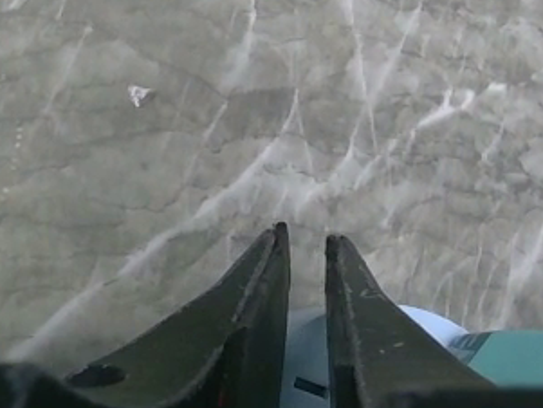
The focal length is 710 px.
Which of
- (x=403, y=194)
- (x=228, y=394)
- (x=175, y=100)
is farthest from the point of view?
(x=403, y=194)

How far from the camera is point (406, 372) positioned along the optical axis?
7.9 centimetres

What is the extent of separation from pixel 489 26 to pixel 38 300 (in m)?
0.166

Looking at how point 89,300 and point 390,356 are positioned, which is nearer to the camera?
point 390,356

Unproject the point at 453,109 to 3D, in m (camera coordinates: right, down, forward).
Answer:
(0.057, -0.030, 0.217)

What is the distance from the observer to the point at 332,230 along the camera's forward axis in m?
0.190

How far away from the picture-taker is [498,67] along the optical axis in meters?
0.230

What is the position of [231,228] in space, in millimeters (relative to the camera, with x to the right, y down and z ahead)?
(-9, 6, 178)

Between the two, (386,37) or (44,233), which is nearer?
(44,233)

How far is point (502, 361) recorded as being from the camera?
0.453 ft

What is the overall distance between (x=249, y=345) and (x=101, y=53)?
104 mm

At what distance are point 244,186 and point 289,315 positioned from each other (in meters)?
0.034

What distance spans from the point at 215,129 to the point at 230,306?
86 millimetres

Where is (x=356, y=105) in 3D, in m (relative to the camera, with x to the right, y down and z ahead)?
(0.025, -0.028, 0.201)

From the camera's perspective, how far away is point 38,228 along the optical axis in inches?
6.23

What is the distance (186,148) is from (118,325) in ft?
0.148

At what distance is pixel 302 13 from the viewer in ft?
0.654

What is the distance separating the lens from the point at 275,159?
0.187 metres

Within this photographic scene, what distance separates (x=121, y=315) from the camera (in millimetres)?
163

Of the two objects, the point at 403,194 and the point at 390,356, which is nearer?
the point at 390,356

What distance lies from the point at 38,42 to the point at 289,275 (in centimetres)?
8.0

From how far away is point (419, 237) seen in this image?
20.2 cm

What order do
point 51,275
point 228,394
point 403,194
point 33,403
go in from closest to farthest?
point 33,403 < point 228,394 < point 51,275 < point 403,194
